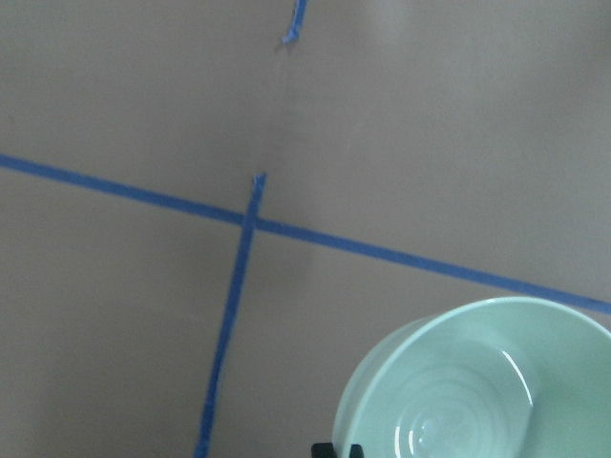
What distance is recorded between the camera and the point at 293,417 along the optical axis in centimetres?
33.2

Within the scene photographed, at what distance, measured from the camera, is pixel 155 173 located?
0.349 metres

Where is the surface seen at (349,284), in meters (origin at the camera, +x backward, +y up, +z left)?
(-0.354, -0.042, -0.035)

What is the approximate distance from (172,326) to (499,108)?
332mm

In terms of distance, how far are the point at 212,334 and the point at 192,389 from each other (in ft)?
0.137

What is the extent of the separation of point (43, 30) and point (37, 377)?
0.270m

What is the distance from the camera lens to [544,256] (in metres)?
0.378

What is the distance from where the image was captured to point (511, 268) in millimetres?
372

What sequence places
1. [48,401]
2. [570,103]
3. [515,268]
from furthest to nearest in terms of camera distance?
[570,103]
[515,268]
[48,401]

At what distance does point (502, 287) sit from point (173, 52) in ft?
1.098

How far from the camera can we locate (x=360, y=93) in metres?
0.380

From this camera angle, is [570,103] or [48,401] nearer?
[48,401]

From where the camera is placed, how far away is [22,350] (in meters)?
0.317

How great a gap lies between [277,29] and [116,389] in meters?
0.315

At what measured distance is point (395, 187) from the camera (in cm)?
37.0

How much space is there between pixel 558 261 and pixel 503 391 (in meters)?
0.207

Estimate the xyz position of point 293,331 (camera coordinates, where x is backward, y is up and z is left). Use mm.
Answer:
(-342, -77, 10)

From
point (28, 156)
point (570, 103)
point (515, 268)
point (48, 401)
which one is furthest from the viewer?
point (570, 103)

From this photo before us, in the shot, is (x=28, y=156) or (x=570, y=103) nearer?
(x=28, y=156)

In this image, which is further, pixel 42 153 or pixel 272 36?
pixel 272 36

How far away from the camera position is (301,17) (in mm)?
384

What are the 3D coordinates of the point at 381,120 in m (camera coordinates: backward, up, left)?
(-0.378, 0.094, -0.064)

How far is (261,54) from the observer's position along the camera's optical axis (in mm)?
374
